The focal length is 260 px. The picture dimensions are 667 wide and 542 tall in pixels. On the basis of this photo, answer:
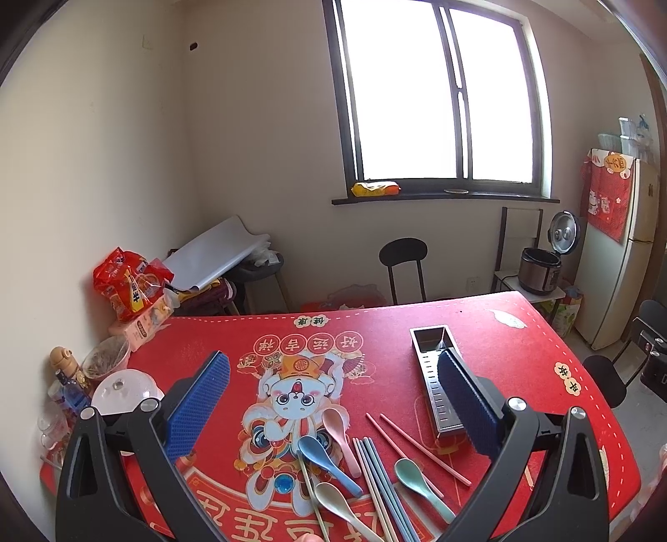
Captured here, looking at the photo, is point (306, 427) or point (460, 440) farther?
point (306, 427)

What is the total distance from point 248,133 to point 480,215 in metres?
1.385

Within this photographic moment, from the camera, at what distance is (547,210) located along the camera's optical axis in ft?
4.029

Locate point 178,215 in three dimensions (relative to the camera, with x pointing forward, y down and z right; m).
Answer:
(1.114, -0.315, -0.778)

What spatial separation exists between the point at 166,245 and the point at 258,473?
41.92 inches

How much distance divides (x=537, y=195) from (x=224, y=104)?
2.030 metres

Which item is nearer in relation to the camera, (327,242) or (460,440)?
(460,440)

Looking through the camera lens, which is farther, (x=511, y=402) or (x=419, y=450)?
(x=419, y=450)

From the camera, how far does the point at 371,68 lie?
41.66 inches

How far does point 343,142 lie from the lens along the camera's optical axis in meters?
1.202

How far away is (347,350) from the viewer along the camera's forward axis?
0.609 meters

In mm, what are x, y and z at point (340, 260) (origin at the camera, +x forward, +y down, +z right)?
(1448, -98, 52)

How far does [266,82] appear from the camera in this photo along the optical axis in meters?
1.033

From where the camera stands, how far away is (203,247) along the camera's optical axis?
111.5 cm

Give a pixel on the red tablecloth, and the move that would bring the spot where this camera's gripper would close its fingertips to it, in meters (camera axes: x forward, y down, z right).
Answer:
[521, 354], offset (0.352, 0.153, 0.465)

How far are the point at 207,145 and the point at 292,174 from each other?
0.528 metres

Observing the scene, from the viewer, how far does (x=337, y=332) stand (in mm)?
673

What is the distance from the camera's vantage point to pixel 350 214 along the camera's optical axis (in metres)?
1.338
